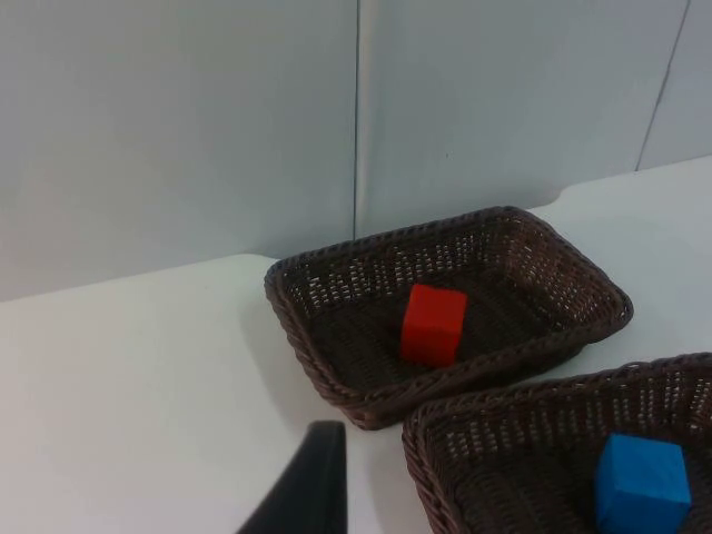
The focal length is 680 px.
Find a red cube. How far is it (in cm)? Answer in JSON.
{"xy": [431, 334], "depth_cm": 56.6}
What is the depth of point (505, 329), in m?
0.637
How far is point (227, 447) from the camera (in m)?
0.545
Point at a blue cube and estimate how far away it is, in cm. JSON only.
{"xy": [641, 477], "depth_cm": 46.2}
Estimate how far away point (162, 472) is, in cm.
52.5
